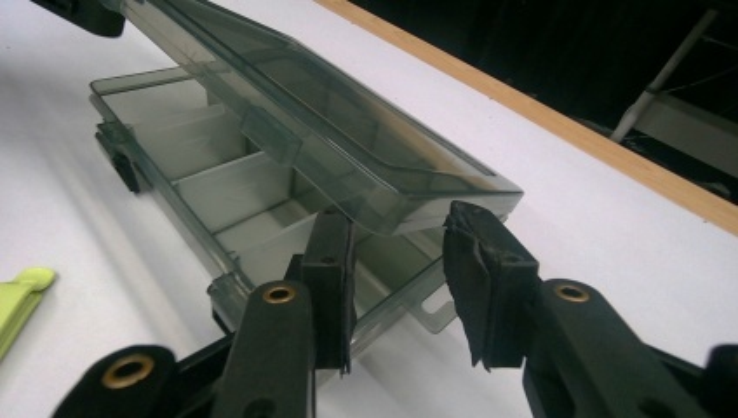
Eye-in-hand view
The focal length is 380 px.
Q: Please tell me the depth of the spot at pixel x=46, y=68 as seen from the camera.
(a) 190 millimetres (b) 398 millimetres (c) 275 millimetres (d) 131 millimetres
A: (c) 275 millimetres
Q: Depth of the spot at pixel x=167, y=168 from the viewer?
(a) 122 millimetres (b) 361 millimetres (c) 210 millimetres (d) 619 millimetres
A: (c) 210 millimetres
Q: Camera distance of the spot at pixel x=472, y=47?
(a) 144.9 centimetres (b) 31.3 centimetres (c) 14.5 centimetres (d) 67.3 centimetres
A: (a) 144.9 centimetres
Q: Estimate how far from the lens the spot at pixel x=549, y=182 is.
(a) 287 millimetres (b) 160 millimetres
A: (a) 287 millimetres
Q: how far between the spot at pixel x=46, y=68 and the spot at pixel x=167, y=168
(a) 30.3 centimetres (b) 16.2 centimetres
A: (b) 16.2 centimetres
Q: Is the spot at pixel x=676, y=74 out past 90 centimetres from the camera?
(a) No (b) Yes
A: (b) Yes
